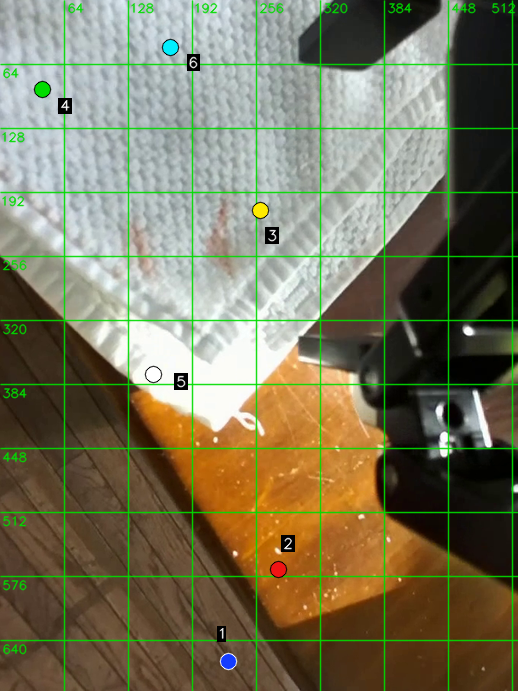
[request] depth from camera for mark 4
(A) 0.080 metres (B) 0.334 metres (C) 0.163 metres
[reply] (C)
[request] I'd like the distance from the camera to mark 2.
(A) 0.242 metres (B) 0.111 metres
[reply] (A)
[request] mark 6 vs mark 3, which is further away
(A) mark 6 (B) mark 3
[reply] (B)
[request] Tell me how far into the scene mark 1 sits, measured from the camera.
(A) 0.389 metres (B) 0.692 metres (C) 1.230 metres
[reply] (C)
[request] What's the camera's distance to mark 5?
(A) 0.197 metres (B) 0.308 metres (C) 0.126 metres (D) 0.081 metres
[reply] (A)
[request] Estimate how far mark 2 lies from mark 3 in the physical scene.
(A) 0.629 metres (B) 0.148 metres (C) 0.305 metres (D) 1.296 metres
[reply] (B)
